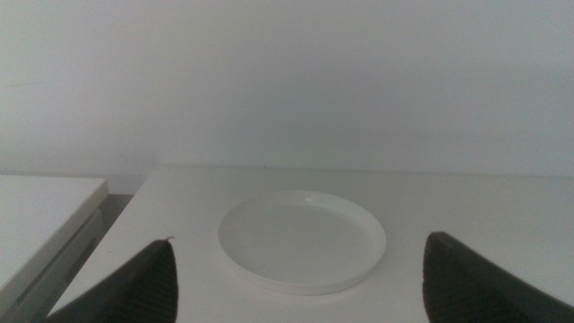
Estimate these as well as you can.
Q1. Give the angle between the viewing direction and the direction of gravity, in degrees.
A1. about 67 degrees

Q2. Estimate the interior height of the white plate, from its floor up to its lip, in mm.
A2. about 15 millimetres

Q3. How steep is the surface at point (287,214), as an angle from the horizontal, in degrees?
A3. about 2 degrees

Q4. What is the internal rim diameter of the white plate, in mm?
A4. about 183 millimetres

